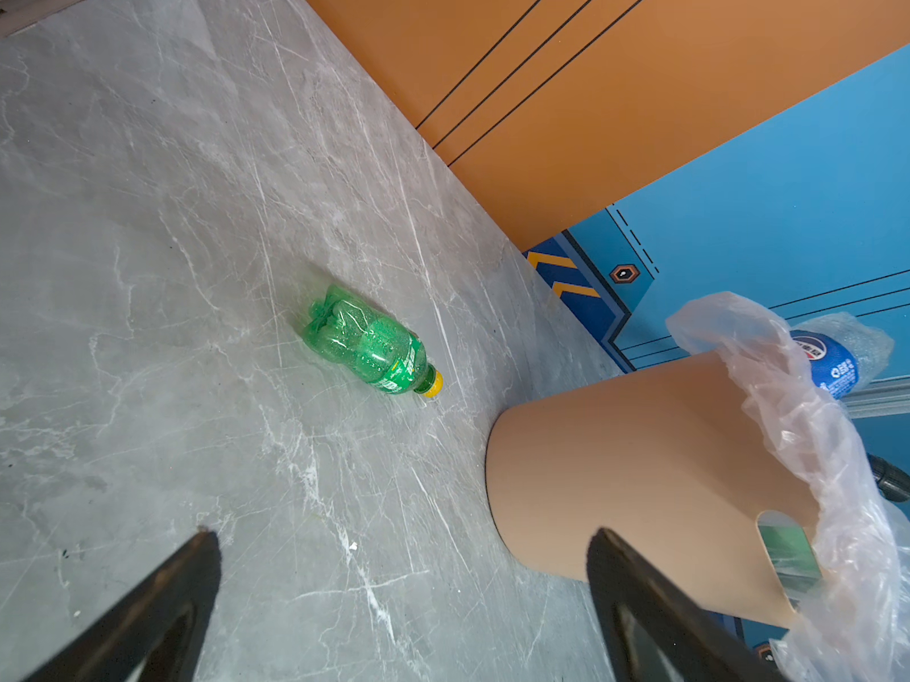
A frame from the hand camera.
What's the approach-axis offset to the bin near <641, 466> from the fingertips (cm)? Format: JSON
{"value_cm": 16.6}
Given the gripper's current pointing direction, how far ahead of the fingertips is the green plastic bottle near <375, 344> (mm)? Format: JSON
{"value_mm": 233}
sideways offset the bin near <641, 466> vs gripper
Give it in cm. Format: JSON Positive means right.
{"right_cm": 19.2}
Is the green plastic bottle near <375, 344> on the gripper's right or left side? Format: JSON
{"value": "left"}
